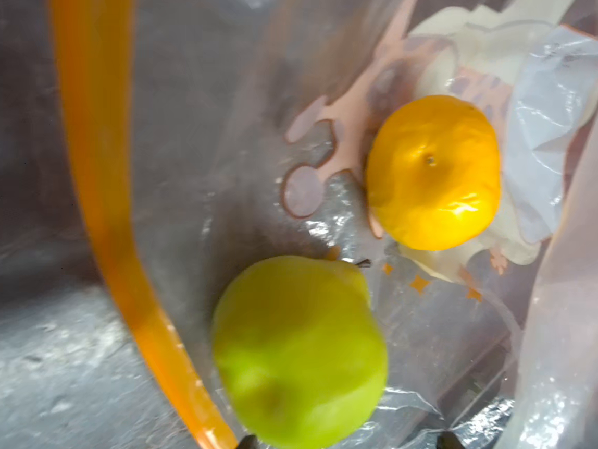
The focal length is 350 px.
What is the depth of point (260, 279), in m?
0.140
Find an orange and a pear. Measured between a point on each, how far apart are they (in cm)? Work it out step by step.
Orange: pixel (434, 170), depth ≈ 17.5 cm
Pear: pixel (299, 352), depth ≈ 12.8 cm
Difference across the image ≈ 9.5 cm
Depth difference = 17.5 - 12.8 = 4.7 cm
Distance = √(difference across the image² + depth difference²) = √(9.5² + 4.7²) = 10.6 cm
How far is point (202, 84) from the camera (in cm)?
13.2
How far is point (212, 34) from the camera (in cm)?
13.0
